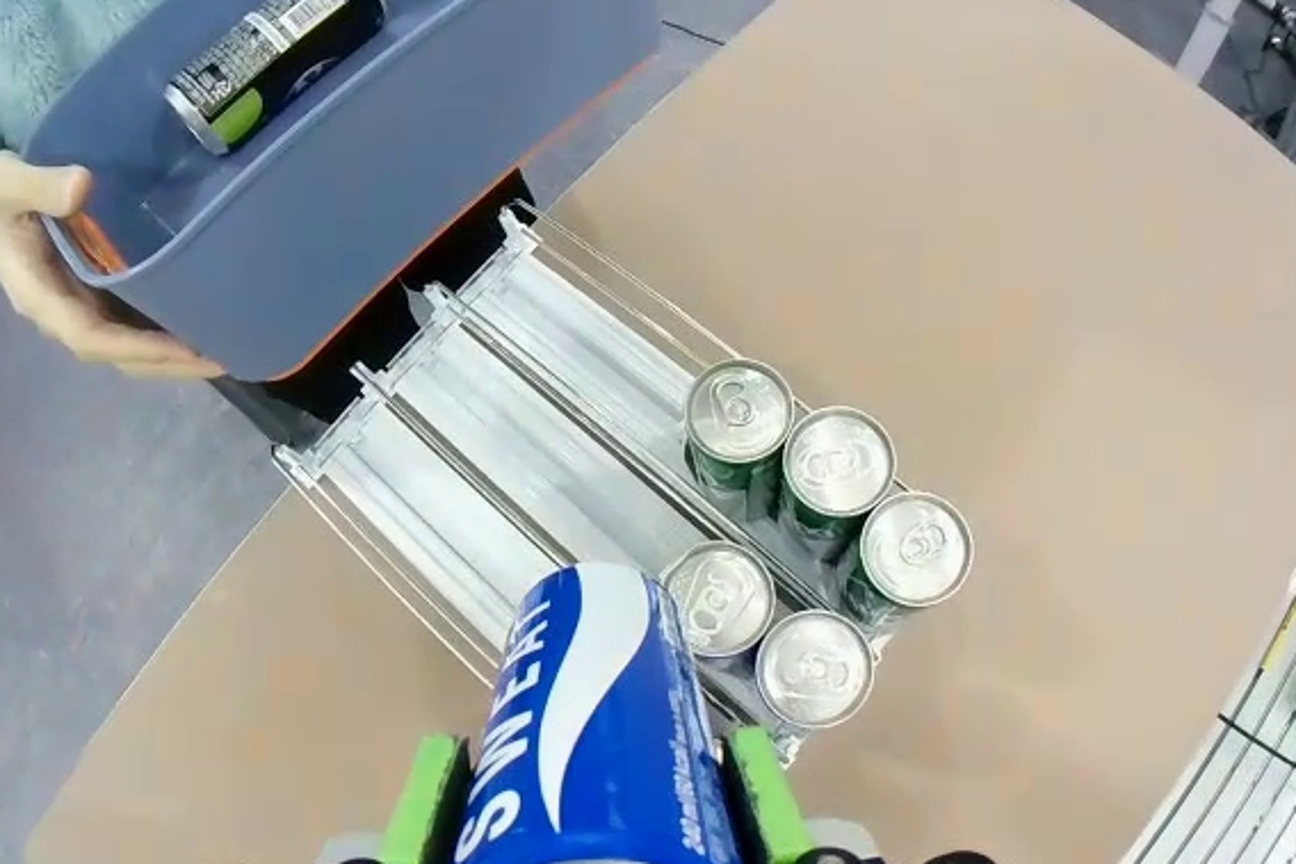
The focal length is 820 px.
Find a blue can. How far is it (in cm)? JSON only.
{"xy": [598, 726], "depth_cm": 13.2}
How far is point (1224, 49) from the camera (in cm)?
148.0
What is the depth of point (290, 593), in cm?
55.3
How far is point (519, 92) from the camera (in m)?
0.300
